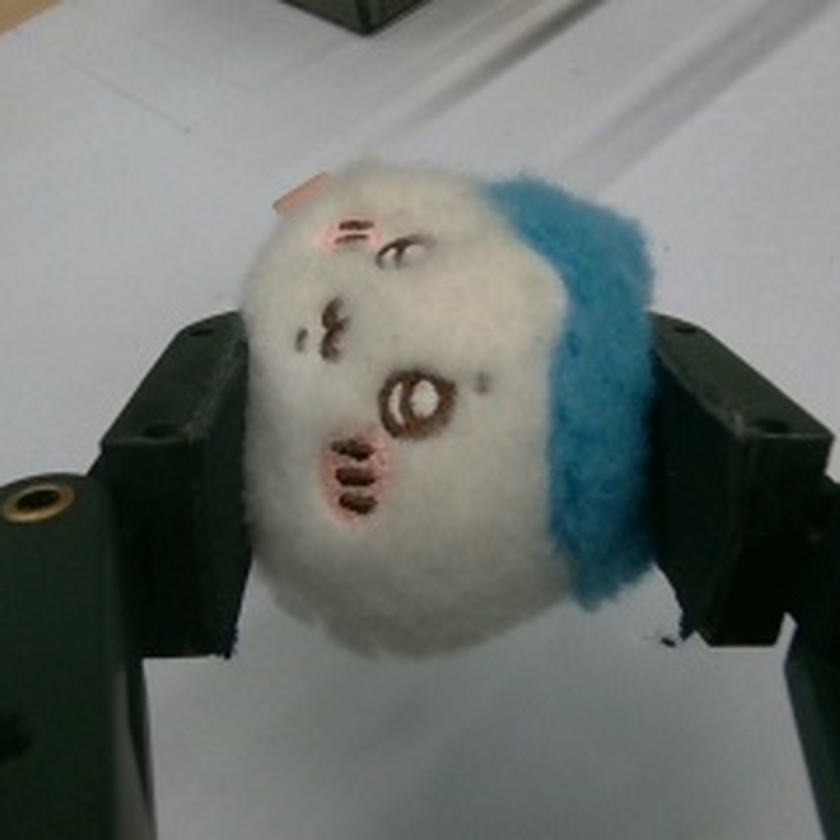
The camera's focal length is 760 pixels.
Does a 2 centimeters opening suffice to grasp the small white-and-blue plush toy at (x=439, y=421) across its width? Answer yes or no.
No.

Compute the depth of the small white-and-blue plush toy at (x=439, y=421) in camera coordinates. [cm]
9

